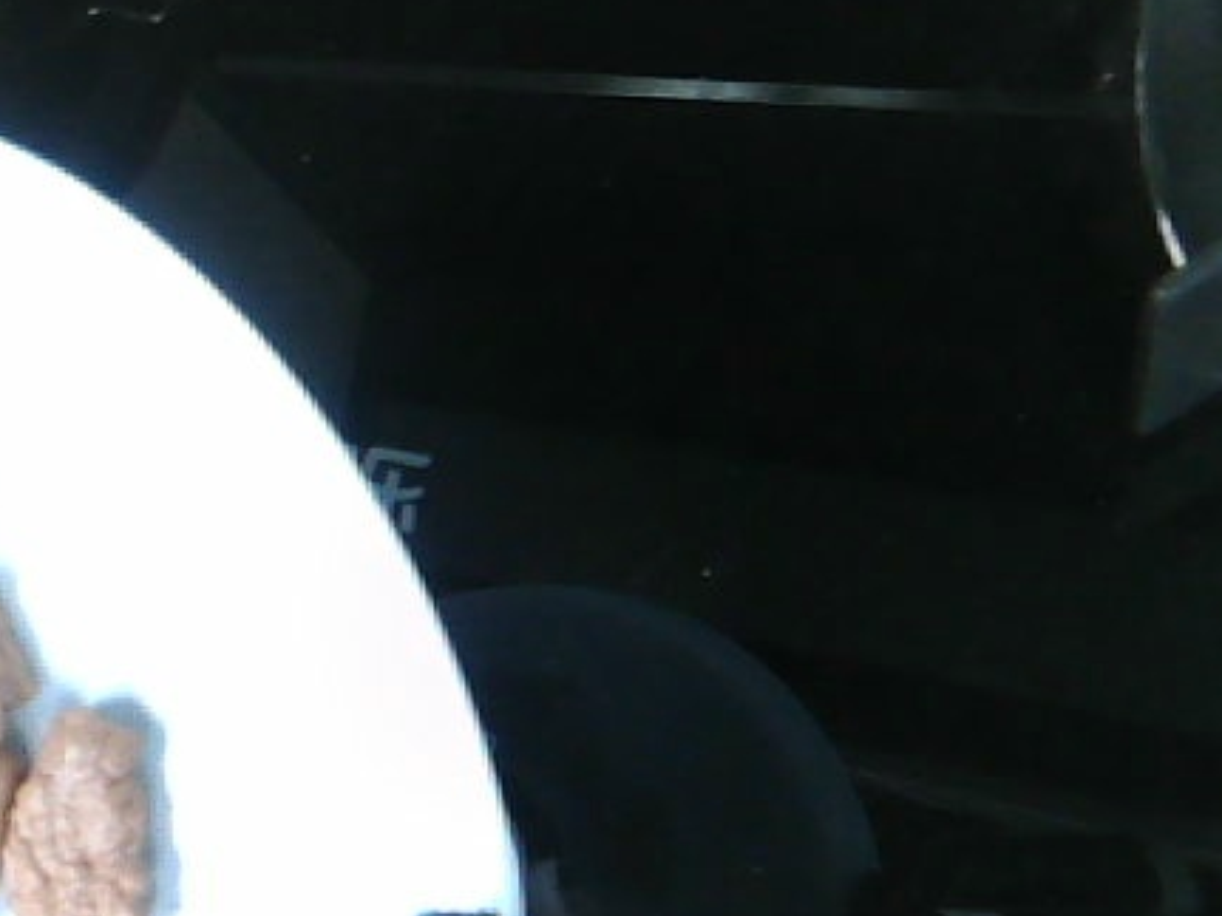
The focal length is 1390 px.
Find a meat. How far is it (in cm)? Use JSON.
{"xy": [77, 846], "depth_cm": 14.4}
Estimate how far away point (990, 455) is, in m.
0.220
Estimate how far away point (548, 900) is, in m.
0.116
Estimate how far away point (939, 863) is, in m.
0.213
